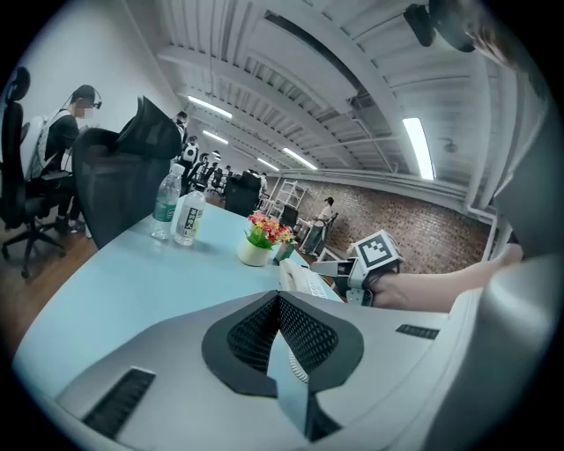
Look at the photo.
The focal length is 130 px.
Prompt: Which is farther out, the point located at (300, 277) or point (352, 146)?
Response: Comparing the point located at (300, 277) with point (352, 146), the object at greater depth is point (352, 146).

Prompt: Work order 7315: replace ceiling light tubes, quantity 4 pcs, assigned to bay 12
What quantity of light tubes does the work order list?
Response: 4 pcs

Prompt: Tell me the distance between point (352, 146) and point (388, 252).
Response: Measured point to point, point (352, 146) and point (388, 252) are 3.46 m apart.

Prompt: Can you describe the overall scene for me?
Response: A wide, round-edged view shows a large indoor workspace with strip lights under a white ribbed ceiling. In front is a pale blue table with plastic bottles and a small pot of colourful flowers, and an arm reaches in from the right. Several people are standing or sitting further back.

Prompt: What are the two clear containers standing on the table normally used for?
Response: Holding drinks

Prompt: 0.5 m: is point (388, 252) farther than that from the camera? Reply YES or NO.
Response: NO

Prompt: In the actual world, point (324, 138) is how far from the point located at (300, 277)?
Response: A string stretched from point (324, 138) to the point located at (300, 277) would measure 3.16 m.

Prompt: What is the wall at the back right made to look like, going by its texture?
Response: Brick

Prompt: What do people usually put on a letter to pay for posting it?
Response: A postage stamp

